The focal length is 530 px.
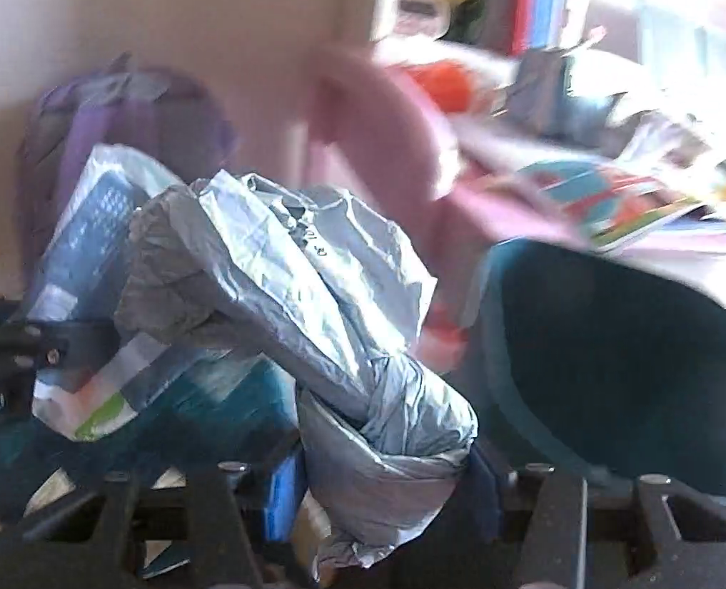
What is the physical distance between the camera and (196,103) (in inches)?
28.83

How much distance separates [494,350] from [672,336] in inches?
8.92

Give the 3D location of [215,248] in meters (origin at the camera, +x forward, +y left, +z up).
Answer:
(0.113, 0.032, 0.010)

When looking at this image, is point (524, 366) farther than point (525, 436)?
Yes

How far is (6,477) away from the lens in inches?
20.58

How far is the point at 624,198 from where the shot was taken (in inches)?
17.09

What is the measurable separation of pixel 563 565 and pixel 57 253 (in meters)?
0.18

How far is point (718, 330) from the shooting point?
35.3 cm

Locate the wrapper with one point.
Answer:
[113, 292]

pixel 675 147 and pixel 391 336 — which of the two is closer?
pixel 391 336

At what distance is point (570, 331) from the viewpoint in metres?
0.40

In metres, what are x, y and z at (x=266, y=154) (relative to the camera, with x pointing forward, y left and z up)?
(0.888, 0.167, 0.242)

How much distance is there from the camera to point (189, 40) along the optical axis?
747mm

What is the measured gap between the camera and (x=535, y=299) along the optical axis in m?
0.39

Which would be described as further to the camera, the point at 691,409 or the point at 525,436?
the point at 691,409

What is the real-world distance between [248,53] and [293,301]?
2.606 feet

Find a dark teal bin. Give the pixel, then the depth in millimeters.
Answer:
[635, 392], 408 millimeters

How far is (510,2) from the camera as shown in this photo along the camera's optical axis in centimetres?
63.4

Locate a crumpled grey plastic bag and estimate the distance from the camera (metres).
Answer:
(328, 326), 0.120 metres

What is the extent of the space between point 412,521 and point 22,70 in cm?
90.6
